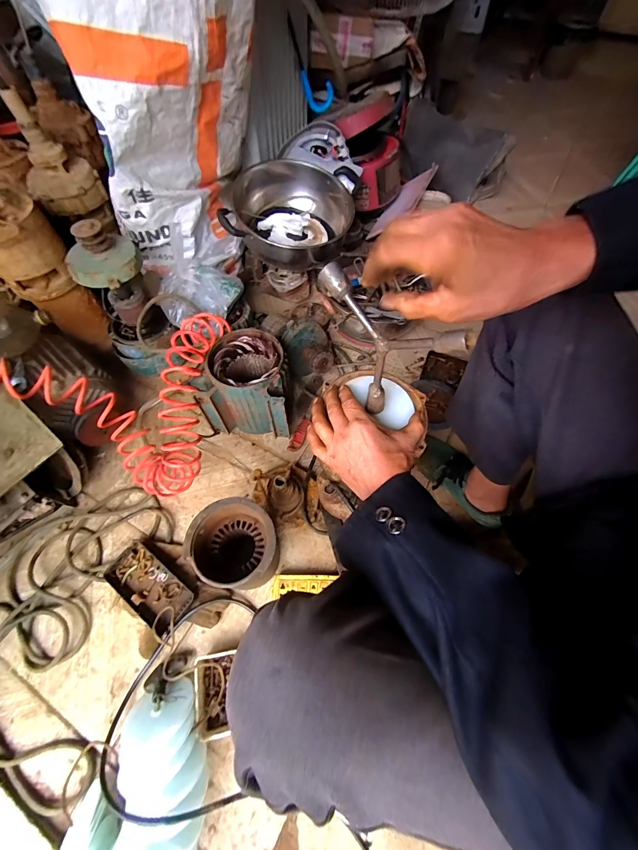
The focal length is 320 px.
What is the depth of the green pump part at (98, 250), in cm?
68.1
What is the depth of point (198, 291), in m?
0.780
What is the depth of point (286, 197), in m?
0.867
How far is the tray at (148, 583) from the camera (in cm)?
65.5
